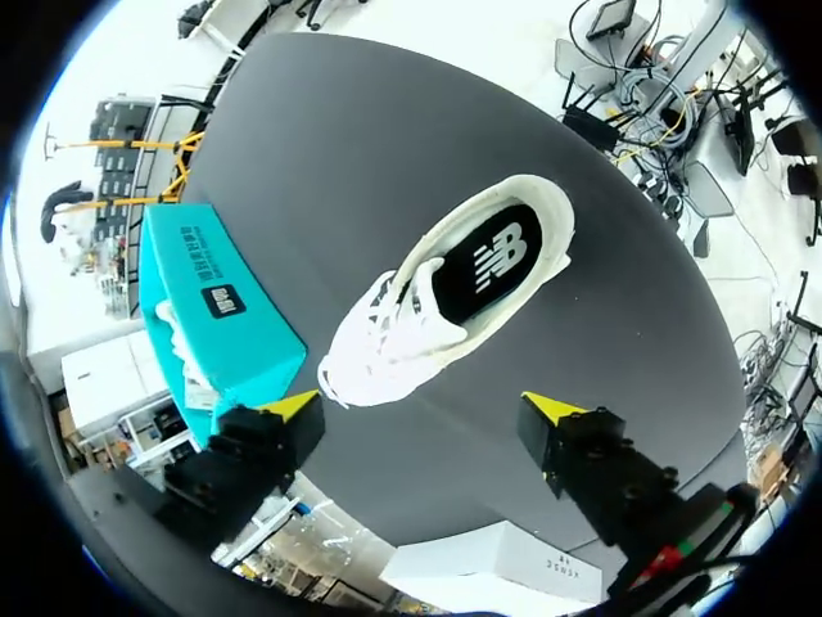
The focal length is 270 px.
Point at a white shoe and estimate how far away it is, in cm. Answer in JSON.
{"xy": [385, 337], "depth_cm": 20.5}
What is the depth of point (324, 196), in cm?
30.3
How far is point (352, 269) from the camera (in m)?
0.305
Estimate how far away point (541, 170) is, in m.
0.211
